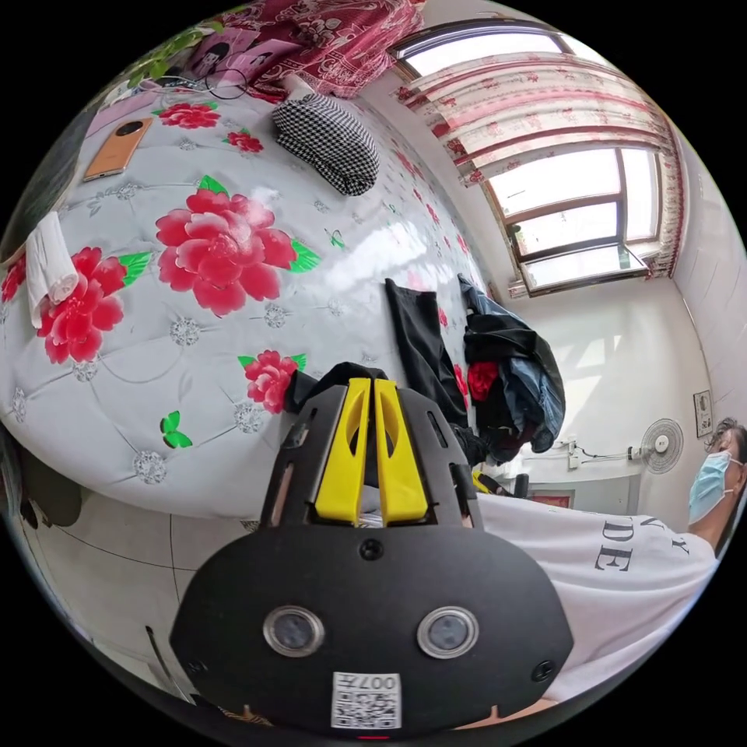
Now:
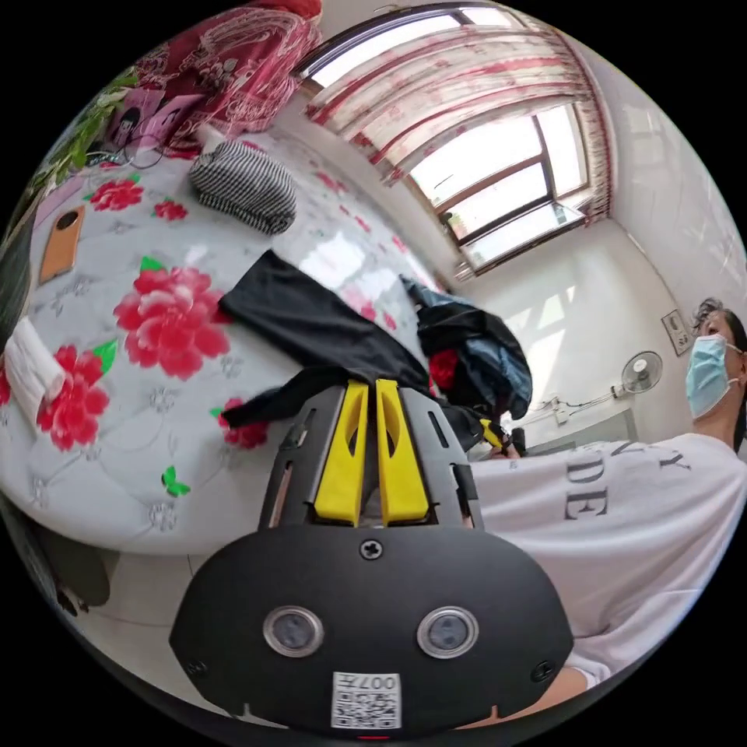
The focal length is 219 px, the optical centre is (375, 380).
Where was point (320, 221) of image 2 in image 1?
[394, 198]
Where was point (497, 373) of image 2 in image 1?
[533, 400]
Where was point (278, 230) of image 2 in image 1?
[353, 192]
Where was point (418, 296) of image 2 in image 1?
[472, 300]
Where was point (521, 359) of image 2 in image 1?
[559, 393]
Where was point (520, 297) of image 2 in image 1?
[567, 330]
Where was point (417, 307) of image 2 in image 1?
[468, 311]
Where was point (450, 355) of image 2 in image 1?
[490, 369]
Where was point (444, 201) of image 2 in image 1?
[514, 213]
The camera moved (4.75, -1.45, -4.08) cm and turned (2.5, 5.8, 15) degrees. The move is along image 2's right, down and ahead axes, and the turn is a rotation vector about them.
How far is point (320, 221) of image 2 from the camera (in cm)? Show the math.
In image 1: (394, 198)
Lens distortion: too large to triangulate
Depth ≈ 73.7 cm
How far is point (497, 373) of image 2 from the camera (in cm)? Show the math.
In image 1: (533, 400)
Lens distortion: too large to triangulate
Depth ≈ 88.9 cm
